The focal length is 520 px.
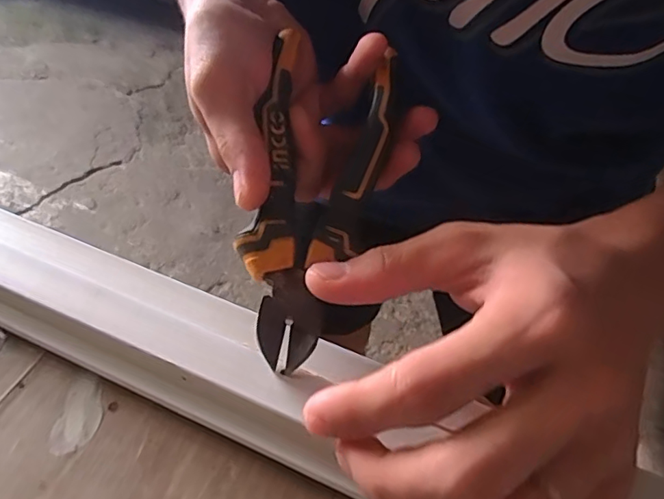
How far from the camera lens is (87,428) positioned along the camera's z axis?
0.649 feet

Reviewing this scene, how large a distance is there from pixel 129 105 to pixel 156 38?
71.3 centimetres

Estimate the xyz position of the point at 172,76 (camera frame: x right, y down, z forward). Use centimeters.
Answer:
(-71.9, -78.0, 221.6)

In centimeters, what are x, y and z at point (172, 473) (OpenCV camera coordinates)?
(-5.7, 7.8, 19.1)

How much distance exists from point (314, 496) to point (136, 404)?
76 millimetres

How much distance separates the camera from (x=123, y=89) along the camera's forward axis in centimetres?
202.0

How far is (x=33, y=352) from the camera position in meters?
0.22

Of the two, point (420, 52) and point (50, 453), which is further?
point (420, 52)

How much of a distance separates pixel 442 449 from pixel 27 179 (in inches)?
67.25

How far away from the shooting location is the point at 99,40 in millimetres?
2359

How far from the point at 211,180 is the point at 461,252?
1547mm

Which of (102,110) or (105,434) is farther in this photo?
(102,110)

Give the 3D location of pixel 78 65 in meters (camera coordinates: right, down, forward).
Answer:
(-1.106, -0.803, 2.127)

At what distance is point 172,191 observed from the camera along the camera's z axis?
5.190 ft

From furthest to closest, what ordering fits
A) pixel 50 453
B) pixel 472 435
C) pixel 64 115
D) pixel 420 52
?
pixel 64 115 > pixel 420 52 > pixel 50 453 > pixel 472 435

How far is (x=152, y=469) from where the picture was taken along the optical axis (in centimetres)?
19.1

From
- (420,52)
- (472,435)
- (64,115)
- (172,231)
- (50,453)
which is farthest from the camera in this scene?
(64,115)

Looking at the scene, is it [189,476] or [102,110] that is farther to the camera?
[102,110]

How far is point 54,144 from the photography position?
1.69 metres

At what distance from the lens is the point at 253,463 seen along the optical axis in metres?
0.20

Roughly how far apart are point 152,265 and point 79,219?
0.999 feet

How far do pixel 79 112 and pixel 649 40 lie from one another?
2008mm

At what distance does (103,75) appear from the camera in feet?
6.81
